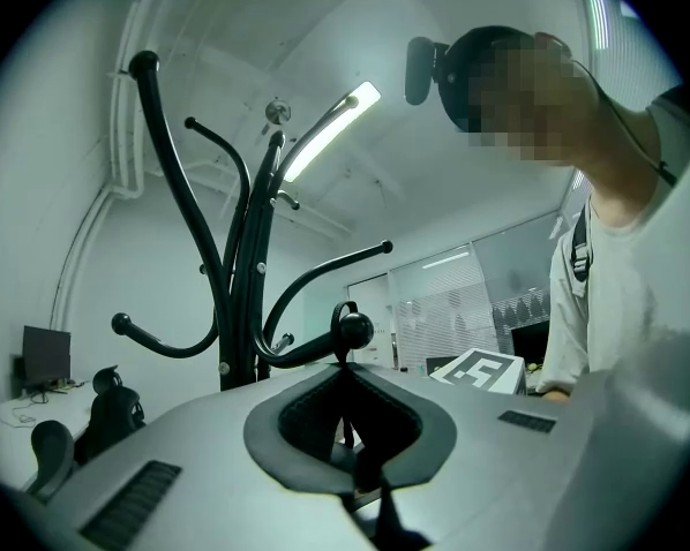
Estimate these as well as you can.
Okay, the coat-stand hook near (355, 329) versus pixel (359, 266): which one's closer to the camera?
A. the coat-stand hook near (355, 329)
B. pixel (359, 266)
A
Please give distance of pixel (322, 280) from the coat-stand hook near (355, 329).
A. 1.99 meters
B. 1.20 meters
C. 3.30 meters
C
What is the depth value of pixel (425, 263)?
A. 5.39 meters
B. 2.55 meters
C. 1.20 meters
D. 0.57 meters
B
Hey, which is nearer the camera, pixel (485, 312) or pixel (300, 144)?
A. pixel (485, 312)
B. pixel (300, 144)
B
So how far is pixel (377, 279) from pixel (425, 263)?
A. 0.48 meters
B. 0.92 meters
B
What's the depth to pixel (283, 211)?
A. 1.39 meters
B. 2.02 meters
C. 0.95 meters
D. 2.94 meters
D
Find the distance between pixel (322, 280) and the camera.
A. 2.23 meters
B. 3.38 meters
B
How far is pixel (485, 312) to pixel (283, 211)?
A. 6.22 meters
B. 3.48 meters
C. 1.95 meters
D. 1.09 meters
B
